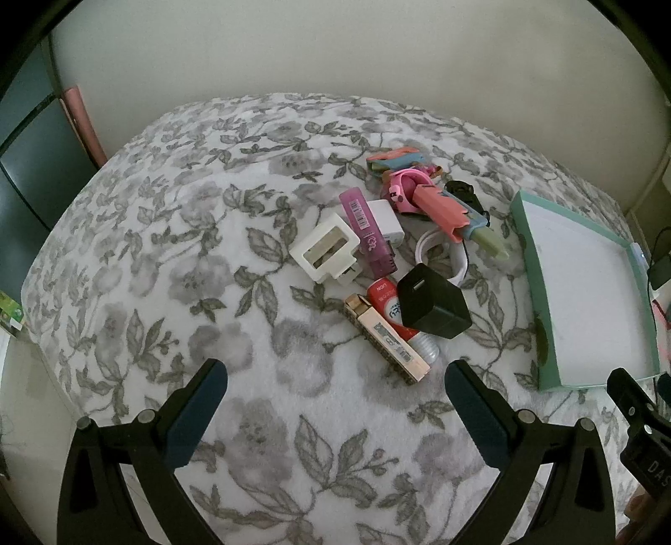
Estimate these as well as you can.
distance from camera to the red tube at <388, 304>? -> 19.6 centimeters
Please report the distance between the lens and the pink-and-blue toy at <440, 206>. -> 20.4 centimeters
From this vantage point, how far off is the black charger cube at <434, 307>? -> 16.0 centimeters
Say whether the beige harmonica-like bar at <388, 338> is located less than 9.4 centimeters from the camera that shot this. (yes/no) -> No
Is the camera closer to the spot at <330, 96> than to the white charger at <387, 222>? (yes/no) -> No
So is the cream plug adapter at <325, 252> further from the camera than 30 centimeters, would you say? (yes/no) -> No
